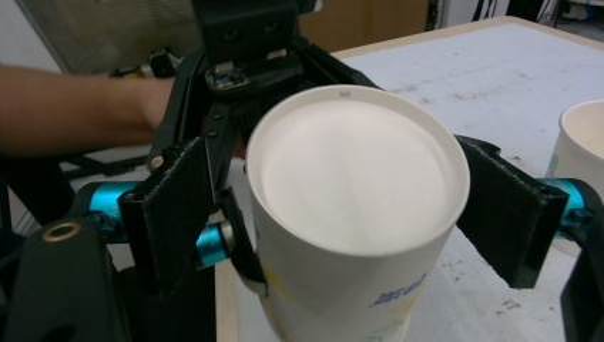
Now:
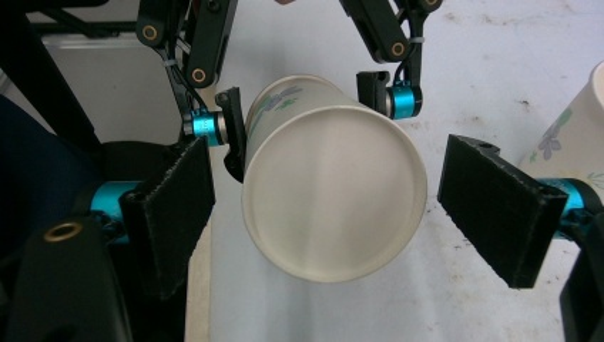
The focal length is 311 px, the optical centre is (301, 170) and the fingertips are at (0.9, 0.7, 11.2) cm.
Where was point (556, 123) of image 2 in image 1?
[549, 169]
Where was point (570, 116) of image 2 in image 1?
[558, 160]
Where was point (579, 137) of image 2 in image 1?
[571, 174]
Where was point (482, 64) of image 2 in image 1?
[466, 133]
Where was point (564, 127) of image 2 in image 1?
[557, 171]
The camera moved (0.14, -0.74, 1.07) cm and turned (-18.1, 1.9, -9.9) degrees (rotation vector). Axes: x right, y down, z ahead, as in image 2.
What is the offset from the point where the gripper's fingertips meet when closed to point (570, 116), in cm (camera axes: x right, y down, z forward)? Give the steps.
Same point in image 1: (558, 160)
Lens distortion: small
Corrected for the turn = (558, 160) rotated by (18.1, -1.9, 9.9) degrees = (557, 105)
Shift in x = 557 - 570 = -13 px
Pixels from centre = 557 - 301 = 256 px
Depth = (focal length * move right - pixels from centre * move ahead) / shift = (311 * 0.14 - 256 * 1.07) / (-13) = (43.54 - 273.92) / (-13) = -230.38 / (-13) = 17.7 cm
Right of the camera ≈ 15.5 cm
Down from the camera ≈ -3.1 cm
Offset = (right, down, depth) - fingertips = (15.5, -3.1, 17.7) - (0.9, 0.7, 11.2) = (14.6, -3.8, 6.5) cm
Between the fingers? no
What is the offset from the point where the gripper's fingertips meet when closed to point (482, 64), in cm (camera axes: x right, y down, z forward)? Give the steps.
Same point in image 1: (466, 133)
Lens distortion: small
Corrected for the turn = (466, 133) rotated by (18.1, -1.9, 9.9) degrees = (478, 59)
Shift in y = 59 - 64 = -5 px, too small to triangulate
Depth by eye ≈ 28.5 cm
Right of the camera = (x - centre x) * depth / focal length = (482 - 301) * 28.5 / 311 = 16.6 cm
Down from the camera = (y - centre y) * depth / focal length = (64 - 170) * 28.5 / 311 = -9.7 cm
Offset = (right, down, depth) - fingertips = (16.6, -9.7, 28.5) - (0.9, 0.7, 11.2) = (15.7, -10.4, 17.3) cm
Between the fingers? no
